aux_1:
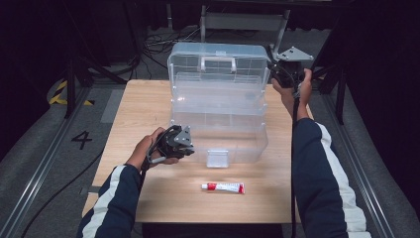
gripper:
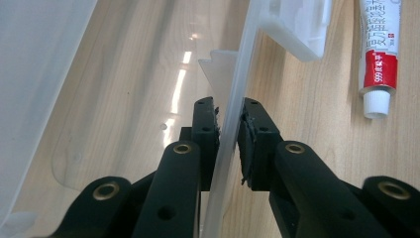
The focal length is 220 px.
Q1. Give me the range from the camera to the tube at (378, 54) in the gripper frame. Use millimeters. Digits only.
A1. 147

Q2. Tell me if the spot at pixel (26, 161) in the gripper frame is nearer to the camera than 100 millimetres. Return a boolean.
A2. False

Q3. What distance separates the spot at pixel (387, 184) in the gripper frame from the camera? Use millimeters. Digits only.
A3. 60

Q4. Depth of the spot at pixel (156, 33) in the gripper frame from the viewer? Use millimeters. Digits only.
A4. 214

